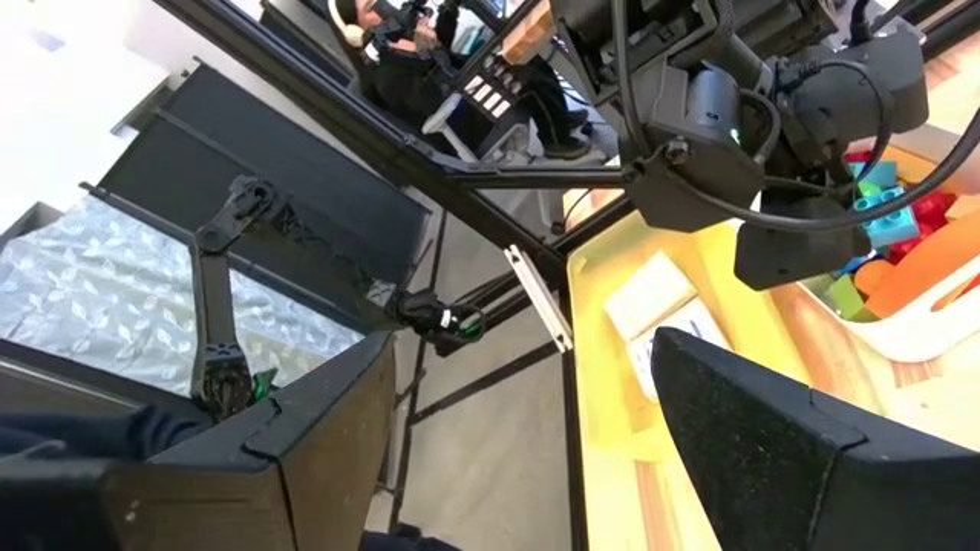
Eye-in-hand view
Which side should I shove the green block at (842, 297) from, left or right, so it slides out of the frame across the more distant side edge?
right

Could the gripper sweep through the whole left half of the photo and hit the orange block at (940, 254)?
no

